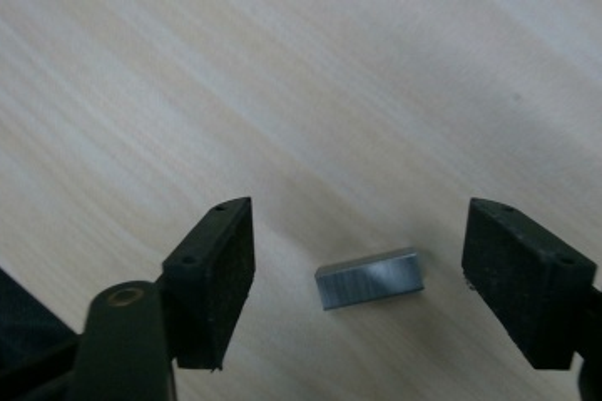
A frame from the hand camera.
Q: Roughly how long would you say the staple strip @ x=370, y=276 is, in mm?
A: Roughly 35 mm at its longest.
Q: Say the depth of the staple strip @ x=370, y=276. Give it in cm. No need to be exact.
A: Maybe 12 cm.
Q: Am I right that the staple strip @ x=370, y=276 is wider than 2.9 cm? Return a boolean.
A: false
